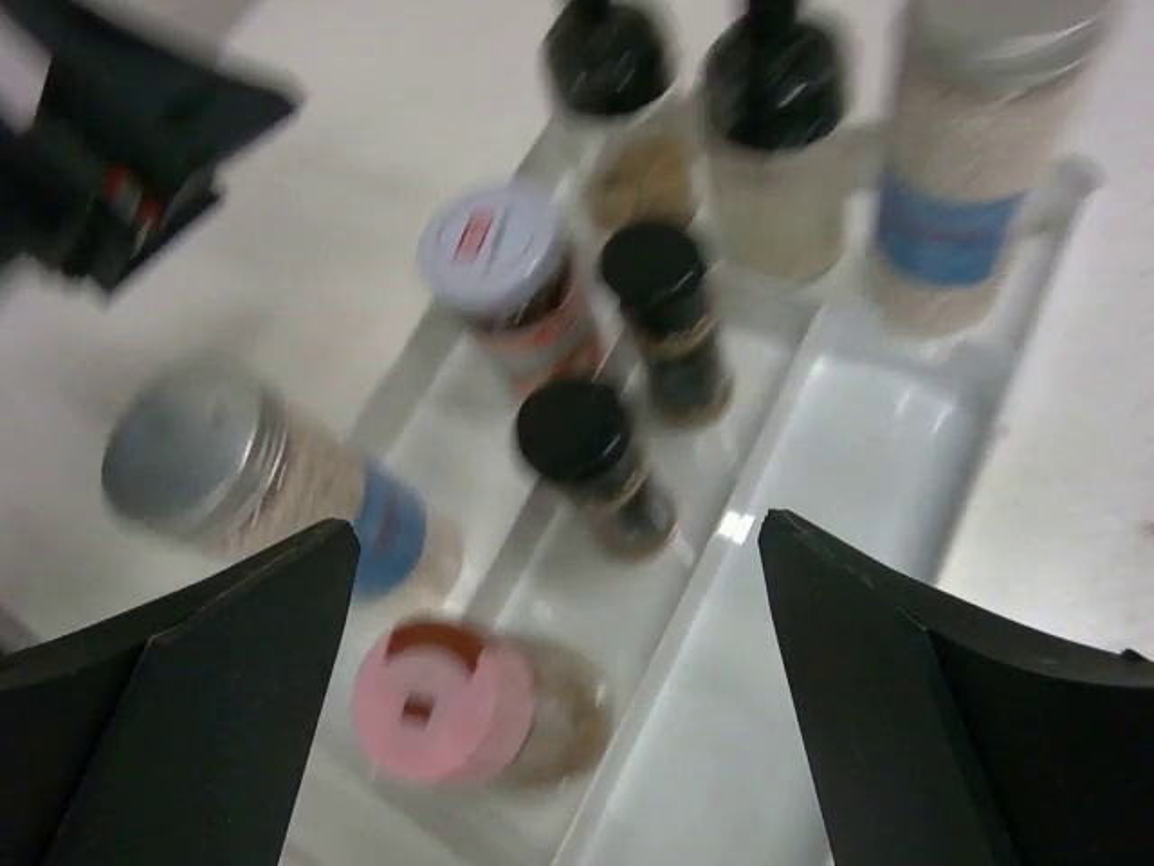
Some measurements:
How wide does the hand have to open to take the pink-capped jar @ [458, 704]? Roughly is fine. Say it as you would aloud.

five centimetres

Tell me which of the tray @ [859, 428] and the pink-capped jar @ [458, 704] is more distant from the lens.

the tray

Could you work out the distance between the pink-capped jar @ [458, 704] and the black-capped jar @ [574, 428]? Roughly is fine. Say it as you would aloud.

nine centimetres

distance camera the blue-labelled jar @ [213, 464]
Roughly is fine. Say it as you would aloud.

twenty-one centimetres

